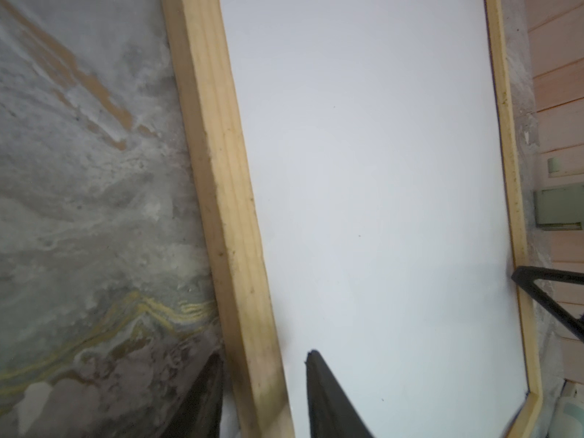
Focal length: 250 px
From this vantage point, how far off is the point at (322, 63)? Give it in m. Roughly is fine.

about 0.13 meters

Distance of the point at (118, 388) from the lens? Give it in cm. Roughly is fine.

about 8 centimeters

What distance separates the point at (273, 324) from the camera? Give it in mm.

about 90 millimeters

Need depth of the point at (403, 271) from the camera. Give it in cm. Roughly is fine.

about 16 centimeters

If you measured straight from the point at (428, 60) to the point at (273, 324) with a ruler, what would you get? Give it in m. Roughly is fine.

about 0.21 meters

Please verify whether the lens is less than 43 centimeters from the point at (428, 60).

yes

